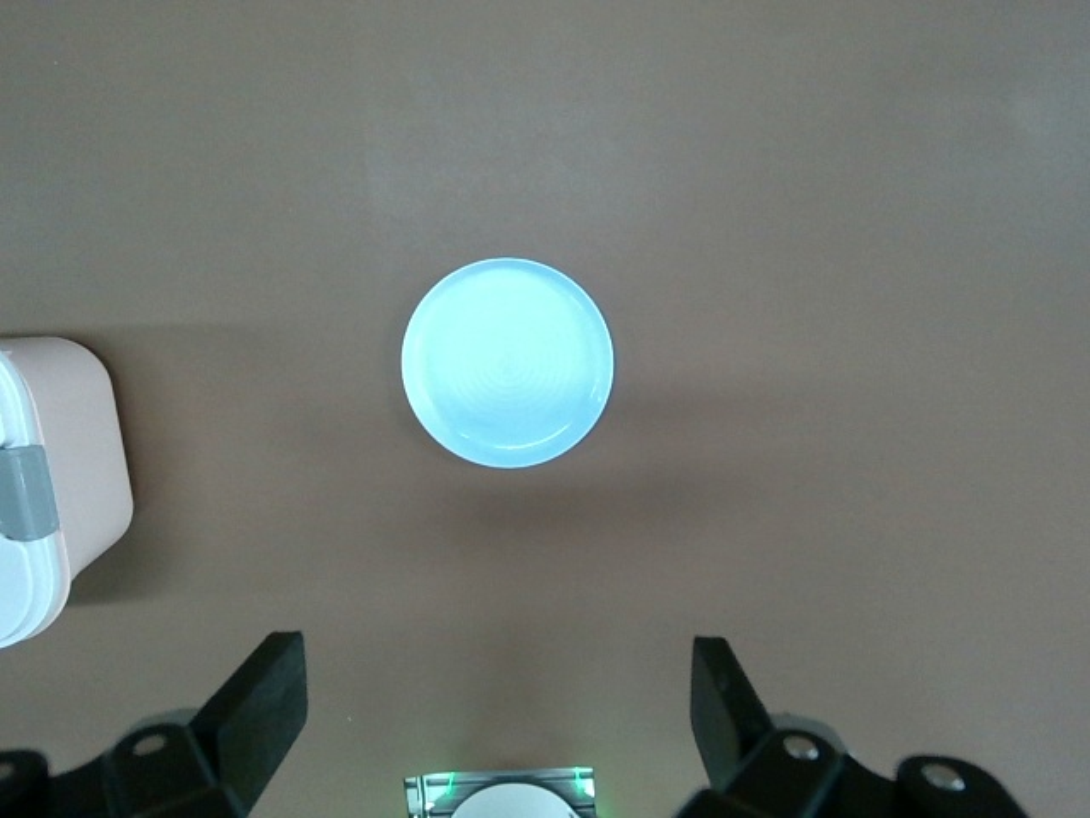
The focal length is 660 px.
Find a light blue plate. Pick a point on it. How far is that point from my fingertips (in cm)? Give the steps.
Where the fingertips would meet: at (505, 651), depth ≈ 16.4 cm
Light blue plate: at (504, 350), depth ≈ 58.4 cm
Ahead = object depth - fingertip depth = 58.4 - 16.4 = 42.0 cm
Right of the fingertips ≈ -2.8 cm
Down from the fingertips ≈ -11.4 cm
Distance = √(ahead² + right² + down²) = √(42.0² + (-2.8)² + (-11.4)²) = 43.6 cm
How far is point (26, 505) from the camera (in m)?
0.442
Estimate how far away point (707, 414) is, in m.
0.608
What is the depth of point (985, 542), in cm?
64.4
